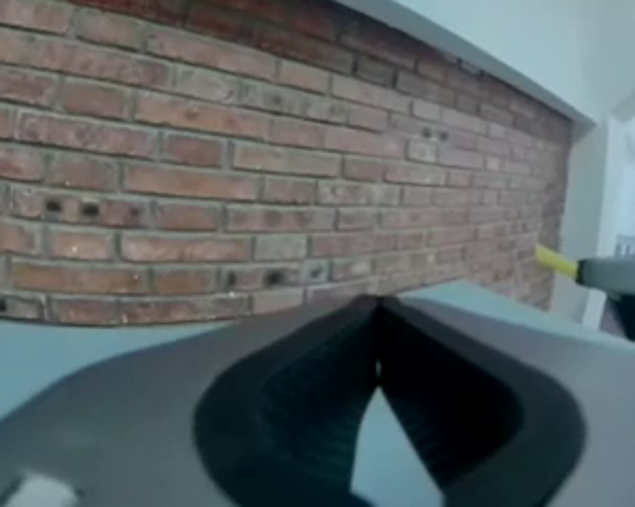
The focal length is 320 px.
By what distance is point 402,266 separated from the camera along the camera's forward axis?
0.84 meters

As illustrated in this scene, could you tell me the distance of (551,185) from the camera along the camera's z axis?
3.979 ft

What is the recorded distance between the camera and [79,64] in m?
0.39

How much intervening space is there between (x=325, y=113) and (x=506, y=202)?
2.612 feet

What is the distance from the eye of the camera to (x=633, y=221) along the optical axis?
253.2 cm

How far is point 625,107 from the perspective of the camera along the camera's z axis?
3.361ft

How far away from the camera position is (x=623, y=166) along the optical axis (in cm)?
125.9

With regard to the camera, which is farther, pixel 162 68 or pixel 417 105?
pixel 417 105

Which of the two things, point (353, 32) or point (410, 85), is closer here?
point (353, 32)

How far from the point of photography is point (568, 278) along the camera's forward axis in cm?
141.2

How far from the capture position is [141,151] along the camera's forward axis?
48.5 cm

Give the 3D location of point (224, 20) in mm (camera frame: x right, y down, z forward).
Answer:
(-180, -388, 458)

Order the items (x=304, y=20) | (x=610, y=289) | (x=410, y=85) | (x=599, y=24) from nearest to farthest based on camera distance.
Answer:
(x=610, y=289)
(x=304, y=20)
(x=410, y=85)
(x=599, y=24)

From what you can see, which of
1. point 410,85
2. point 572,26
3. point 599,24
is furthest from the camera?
point 599,24

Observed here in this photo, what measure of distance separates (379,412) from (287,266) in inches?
12.76

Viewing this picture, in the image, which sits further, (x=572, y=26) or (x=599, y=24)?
(x=599, y=24)

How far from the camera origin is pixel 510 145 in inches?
37.97

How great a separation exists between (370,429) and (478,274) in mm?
783

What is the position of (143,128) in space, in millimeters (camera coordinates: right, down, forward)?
(-288, -183, 473)

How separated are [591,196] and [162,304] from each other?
1.75 m

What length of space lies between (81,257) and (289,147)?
0.41m

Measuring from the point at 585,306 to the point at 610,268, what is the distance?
1608 mm

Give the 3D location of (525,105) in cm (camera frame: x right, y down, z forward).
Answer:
(78.3, -52.0, 95.9)
